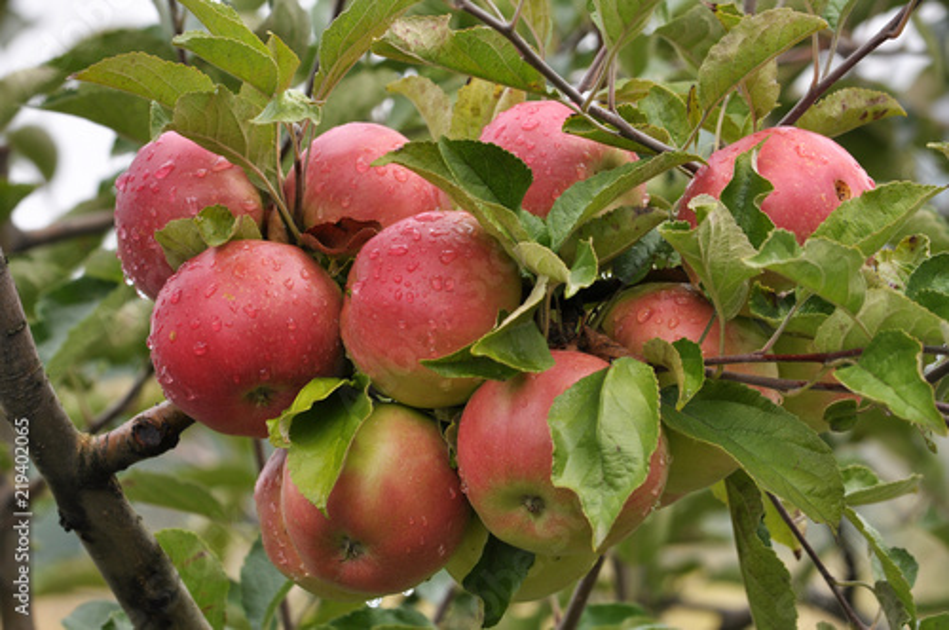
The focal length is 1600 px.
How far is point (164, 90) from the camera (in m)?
0.649
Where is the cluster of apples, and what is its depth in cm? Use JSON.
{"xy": [407, 323], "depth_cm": 60.6}
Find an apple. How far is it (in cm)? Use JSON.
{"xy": [691, 325], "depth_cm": 61.8}
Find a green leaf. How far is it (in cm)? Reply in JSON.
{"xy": [606, 439], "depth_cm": 55.3}
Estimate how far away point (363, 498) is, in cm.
61.6
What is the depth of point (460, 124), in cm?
72.0
